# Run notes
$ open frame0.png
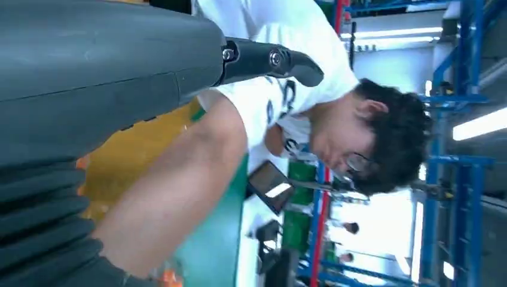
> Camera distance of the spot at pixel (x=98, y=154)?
The spot at pixel (x=98, y=154) sits 12.7 inches from the camera.
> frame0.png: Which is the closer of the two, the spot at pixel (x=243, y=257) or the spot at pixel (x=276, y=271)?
Looking at the spot at pixel (x=243, y=257) and the spot at pixel (x=276, y=271), the camera sits closer to the spot at pixel (x=243, y=257).
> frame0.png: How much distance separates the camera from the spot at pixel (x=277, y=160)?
From the lens, the spot at pixel (x=277, y=160) is about 40.8 inches away.
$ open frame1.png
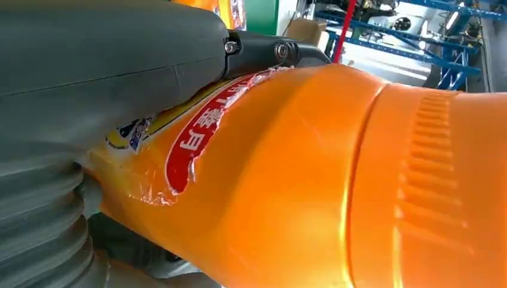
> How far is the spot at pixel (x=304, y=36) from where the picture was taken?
Looking through the camera, the spot at pixel (x=304, y=36) is about 37.5 inches away.
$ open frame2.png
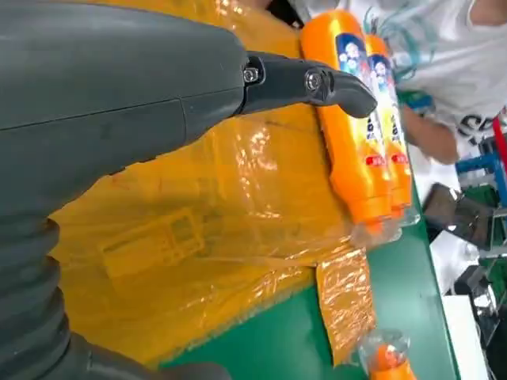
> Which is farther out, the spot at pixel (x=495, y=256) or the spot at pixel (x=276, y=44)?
Of the spot at pixel (x=495, y=256) and the spot at pixel (x=276, y=44), the one with the larger depth is the spot at pixel (x=495, y=256).
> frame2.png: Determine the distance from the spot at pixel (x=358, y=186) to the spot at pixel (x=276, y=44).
The vector from the spot at pixel (x=358, y=186) to the spot at pixel (x=276, y=44) has a length of 7.6 inches.
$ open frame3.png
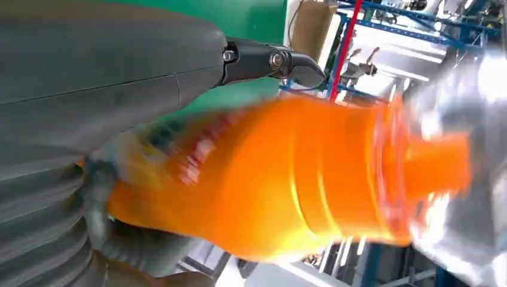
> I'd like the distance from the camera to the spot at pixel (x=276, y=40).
From where the picture was taken, the spot at pixel (x=276, y=40) is about 33.6 inches away.
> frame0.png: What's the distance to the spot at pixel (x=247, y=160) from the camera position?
The spot at pixel (x=247, y=160) sits 30.0 inches from the camera.
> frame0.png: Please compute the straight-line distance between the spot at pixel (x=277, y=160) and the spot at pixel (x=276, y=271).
The spot at pixel (x=276, y=271) lies at a distance from the spot at pixel (x=277, y=160) of about 17.5 inches.
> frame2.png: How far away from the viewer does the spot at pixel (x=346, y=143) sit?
The camera depth at the spot at pixel (x=346, y=143) is 15.0 inches.
